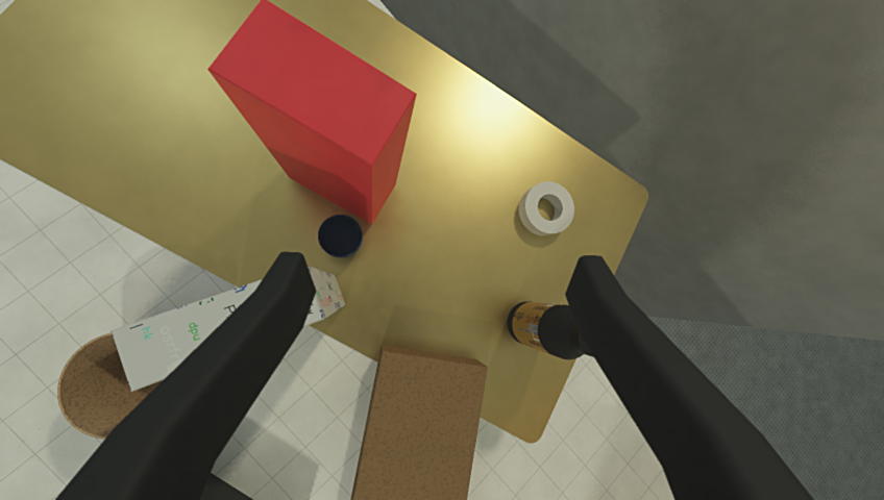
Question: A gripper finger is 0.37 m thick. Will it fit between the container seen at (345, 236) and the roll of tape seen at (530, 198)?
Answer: No.

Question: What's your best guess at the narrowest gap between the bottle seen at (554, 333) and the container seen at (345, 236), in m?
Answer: ~0.18 m.

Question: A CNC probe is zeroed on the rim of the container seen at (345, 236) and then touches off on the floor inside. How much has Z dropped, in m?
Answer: ~0.02 m.

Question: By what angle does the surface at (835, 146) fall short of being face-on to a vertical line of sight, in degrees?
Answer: ~90 deg.

